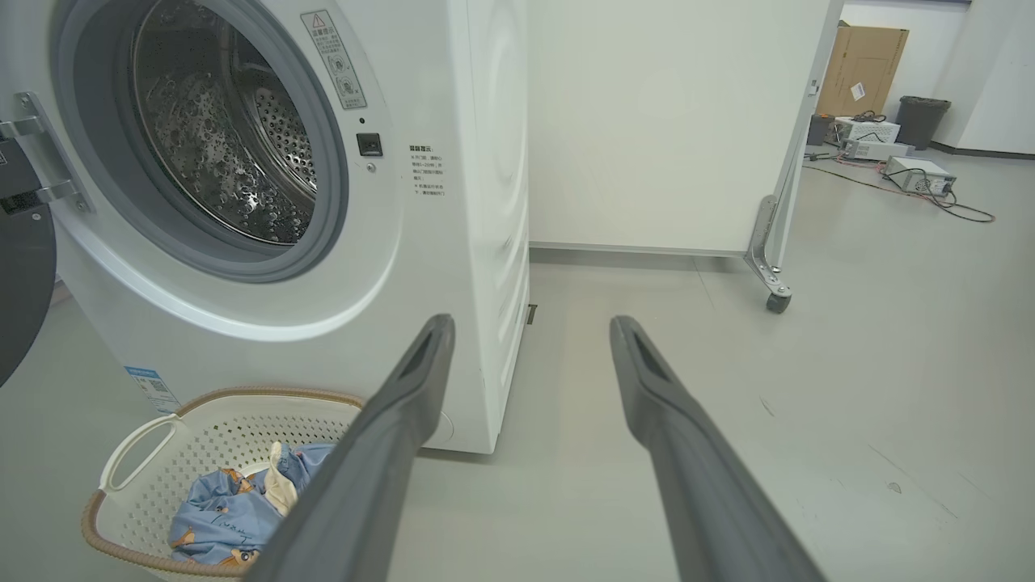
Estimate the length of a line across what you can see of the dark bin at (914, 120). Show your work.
Physical span: about 22.4 cm
Edge pixels: (896, 117), (937, 126)
Apparent span = sqrt((937 - 896)^2 + (126 - 117)^2) = 42 px
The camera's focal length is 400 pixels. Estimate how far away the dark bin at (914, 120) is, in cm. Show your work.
Depth = focal length * physical span / apparent span = 400 * 22.4 / 42 = 213.3 cm
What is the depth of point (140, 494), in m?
0.447
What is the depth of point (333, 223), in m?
0.419
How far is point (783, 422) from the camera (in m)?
0.645
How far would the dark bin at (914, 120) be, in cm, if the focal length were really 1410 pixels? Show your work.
Depth = focal length * physical span / apparent span = 1410 * 22.4 / 42 = 752.0 cm
